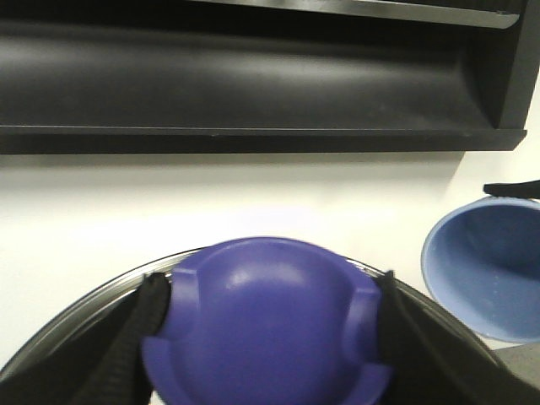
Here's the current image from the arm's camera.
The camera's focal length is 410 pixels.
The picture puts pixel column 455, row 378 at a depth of 6.9cm.
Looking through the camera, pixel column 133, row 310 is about 8.7cm away.
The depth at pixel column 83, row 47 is 34.6cm.
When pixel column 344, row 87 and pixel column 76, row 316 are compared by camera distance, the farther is pixel column 344, row 87.
